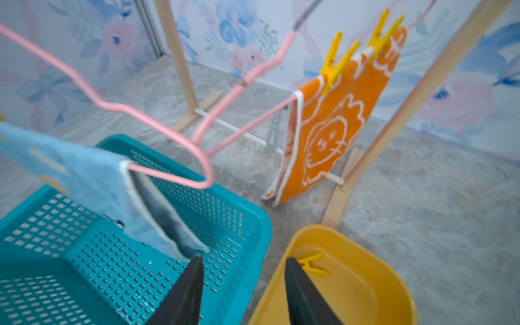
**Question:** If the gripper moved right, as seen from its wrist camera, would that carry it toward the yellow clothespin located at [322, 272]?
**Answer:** yes

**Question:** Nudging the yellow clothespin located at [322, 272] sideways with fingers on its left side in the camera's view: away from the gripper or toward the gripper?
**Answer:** away from the gripper

